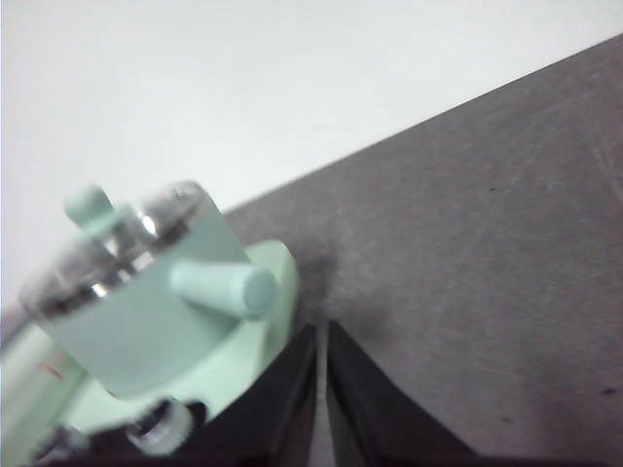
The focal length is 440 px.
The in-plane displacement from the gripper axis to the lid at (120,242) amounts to 13.9 cm to the left and 4.5 cm down.
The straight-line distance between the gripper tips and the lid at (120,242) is 23.0 cm.
